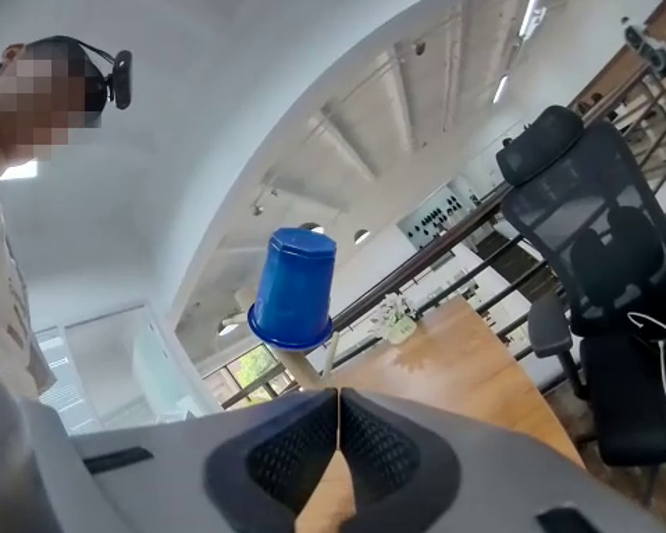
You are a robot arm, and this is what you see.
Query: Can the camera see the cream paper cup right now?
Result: no
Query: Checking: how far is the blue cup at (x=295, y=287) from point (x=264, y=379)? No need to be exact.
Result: approximately 6 feet
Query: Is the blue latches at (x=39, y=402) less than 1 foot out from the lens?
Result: I can't tell, because I don't see any blue latches.
